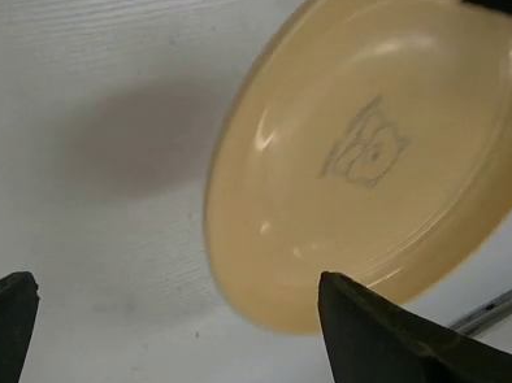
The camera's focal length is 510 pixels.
**Please find the distance between the yellow plate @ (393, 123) and the gripper's fingertips. Measure in centimeters. Roughly is fine.**
15cm

